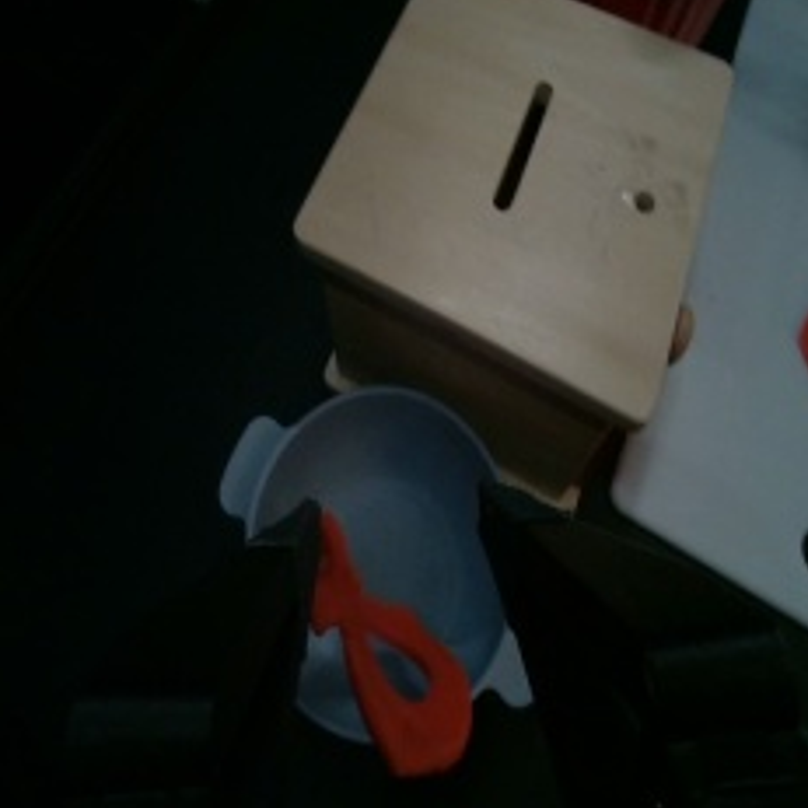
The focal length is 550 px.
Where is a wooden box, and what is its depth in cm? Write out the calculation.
Pixel: (501, 225)
Opposite edges: (339, 133), (677, 302)
Span in pixels = sqrt((677 - 339)^2 + (302 - 133)^2) = 378 px
True span ≈ 13.7 cm
Distance = focal length * true span / span in pixels = 550 * 13.7 / 378 = 19.9 cm
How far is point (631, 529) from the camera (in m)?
0.307
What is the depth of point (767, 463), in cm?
31.5
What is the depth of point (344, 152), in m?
0.219
